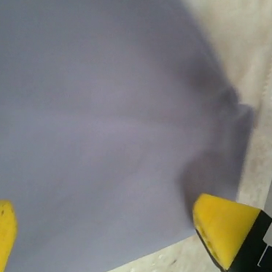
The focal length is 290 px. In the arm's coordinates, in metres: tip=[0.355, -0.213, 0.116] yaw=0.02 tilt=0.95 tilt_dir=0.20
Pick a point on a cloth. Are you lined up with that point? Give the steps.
Cloth: at (73, 102)
Where the gripper would land if lowered vertically: (6, 143)
Gap right in the image ~ 0.044 m
Gap up in the image ~ 0.012 m
Image right, in the arm's axes = (cos(yaw), sin(yaw)) = (cos(0.02), sin(0.02)) = (1.000, 0.020)
Image up, in the arm's axes = (-sin(yaw), cos(yaw)) = (-0.020, 1.000)
Move = gap right * image right + gap up * image up = 0.044 * (1.000, 0.020) + 0.012 * (-0.020, 1.000) = (0.044, 0.013) m
New position = tip + move = (0.355, -0.213) + (0.044, 0.013) = (0.399, -0.200) m
Length of the move = sqrt(0.044**2 + 0.013**2) = 0.046 m
Lined up (within 0.02 m)? 0.046 >= 0.02, so no
